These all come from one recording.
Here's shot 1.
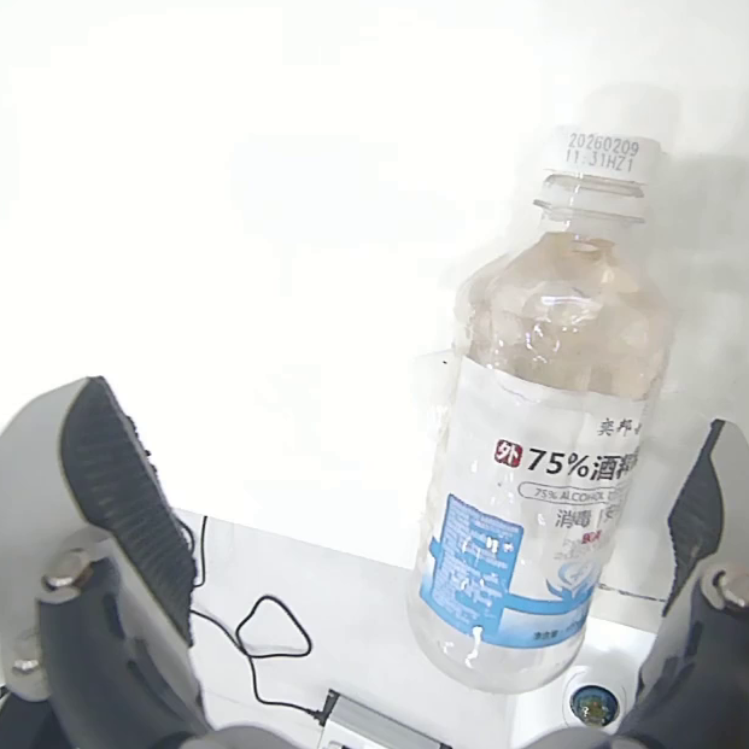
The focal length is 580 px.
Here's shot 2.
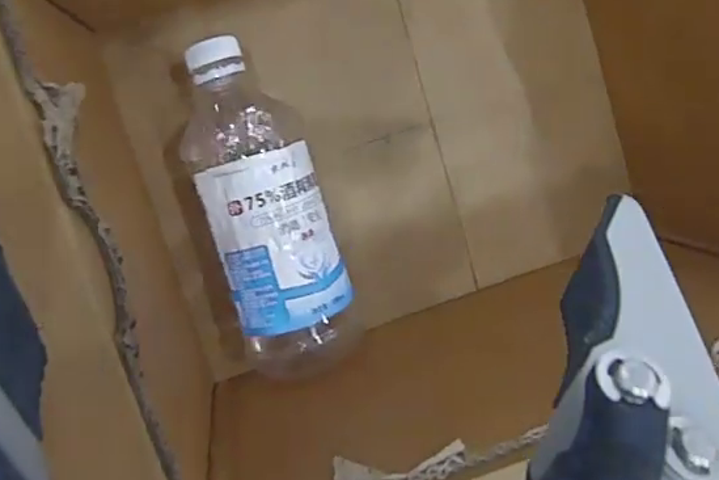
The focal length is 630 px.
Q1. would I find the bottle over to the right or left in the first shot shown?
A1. Right.

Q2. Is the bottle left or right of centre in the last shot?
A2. Left.

